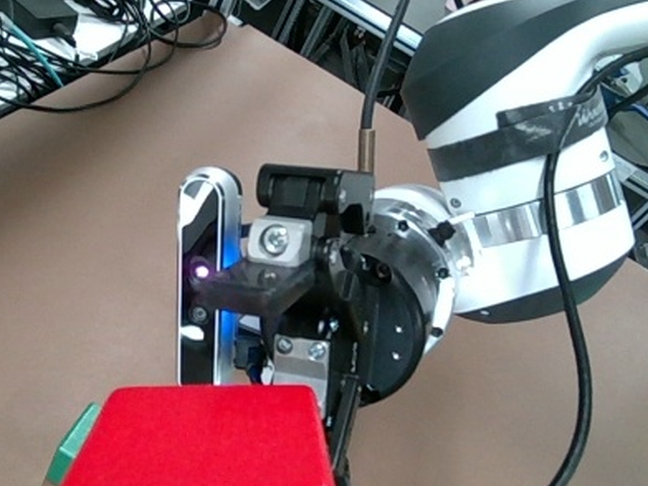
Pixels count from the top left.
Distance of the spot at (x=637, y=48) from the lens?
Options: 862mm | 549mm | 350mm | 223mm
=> 350mm
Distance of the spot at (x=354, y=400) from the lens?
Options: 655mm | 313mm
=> 313mm
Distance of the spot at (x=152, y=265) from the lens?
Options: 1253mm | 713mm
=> 713mm
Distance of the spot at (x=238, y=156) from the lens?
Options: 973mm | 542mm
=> 973mm
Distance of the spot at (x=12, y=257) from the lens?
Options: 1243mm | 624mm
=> 624mm
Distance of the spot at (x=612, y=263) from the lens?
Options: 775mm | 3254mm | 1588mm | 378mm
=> 378mm
